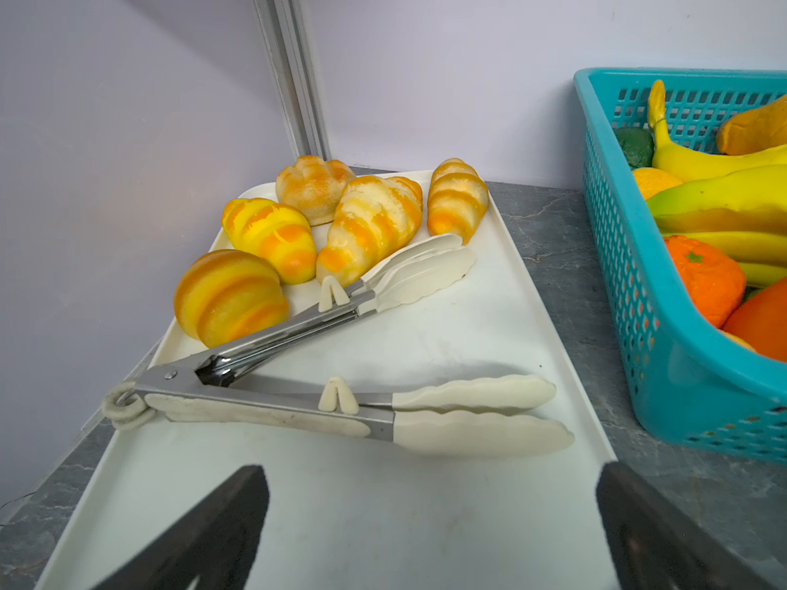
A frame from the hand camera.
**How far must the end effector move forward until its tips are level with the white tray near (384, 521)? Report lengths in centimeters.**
4.2 cm in the pointing direction.

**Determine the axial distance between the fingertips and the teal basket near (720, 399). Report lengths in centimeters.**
The teal basket near (720, 399) is 4.1 cm ahead.

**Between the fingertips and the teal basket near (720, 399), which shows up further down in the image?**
The fingertips are further down in the image.

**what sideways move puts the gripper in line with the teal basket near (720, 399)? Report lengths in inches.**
Looks like 4.8 in to the right.

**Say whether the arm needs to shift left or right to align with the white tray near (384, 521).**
Left, as far as I can tell.

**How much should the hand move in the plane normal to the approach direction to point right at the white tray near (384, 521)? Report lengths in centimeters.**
The gripper should go 1.9 cm to the left and 8.3 cm down.

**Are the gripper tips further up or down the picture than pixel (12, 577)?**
The gripper tips are further up in the picture.

